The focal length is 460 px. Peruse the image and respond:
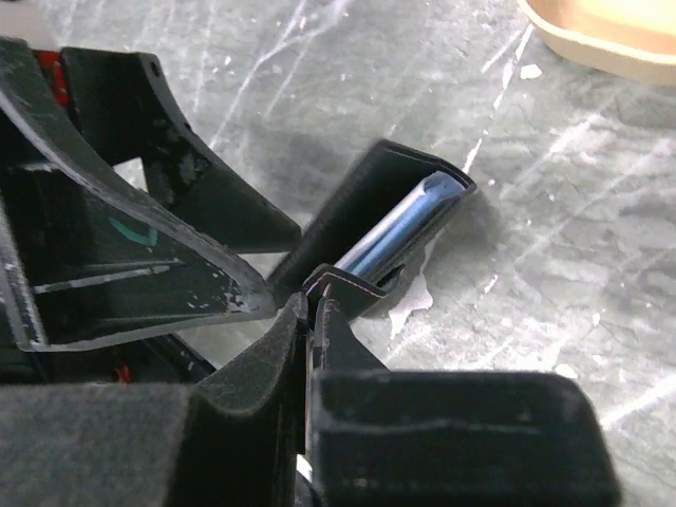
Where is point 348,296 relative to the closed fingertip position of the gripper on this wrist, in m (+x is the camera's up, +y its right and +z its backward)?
(0.003, 0.010, -0.013)

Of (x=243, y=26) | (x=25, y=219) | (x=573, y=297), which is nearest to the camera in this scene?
(x=25, y=219)

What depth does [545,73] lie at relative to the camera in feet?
0.696

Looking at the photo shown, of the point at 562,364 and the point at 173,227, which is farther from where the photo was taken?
the point at 562,364

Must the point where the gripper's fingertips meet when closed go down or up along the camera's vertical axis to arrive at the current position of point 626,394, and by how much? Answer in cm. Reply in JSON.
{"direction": "down", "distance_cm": 4.4}

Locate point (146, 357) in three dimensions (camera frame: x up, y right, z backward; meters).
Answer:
(-0.085, -0.157, -0.373)

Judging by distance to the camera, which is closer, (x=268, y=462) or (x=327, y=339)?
(x=268, y=462)

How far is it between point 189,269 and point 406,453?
0.467 feet

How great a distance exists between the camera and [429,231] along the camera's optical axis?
18.4 centimetres

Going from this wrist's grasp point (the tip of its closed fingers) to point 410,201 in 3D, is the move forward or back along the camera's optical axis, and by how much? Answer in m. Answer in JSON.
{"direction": "forward", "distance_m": 0.025}

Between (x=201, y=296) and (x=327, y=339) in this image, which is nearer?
(x=327, y=339)

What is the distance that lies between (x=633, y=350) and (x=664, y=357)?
1.2cm

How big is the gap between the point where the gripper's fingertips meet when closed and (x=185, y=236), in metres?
0.052

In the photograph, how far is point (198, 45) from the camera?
0.338 metres

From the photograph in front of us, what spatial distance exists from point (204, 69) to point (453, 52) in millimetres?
191

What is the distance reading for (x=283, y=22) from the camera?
0.293m

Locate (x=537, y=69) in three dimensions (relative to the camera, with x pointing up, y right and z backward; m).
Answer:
(0.087, 0.093, -0.214)

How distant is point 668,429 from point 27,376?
0.373 meters

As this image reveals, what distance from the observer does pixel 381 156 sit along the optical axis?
0.177 meters

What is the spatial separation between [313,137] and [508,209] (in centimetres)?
12.7

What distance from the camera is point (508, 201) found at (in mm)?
224

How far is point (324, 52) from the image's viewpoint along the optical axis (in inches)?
10.93

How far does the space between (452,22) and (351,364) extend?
8.29 inches

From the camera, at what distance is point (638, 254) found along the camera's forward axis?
0.644 ft

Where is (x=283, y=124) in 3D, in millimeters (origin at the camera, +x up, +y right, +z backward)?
(84, -35, -298)

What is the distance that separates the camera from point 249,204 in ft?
0.754

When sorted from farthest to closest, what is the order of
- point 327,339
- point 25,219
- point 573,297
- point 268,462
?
point 573,297 > point 25,219 > point 327,339 > point 268,462
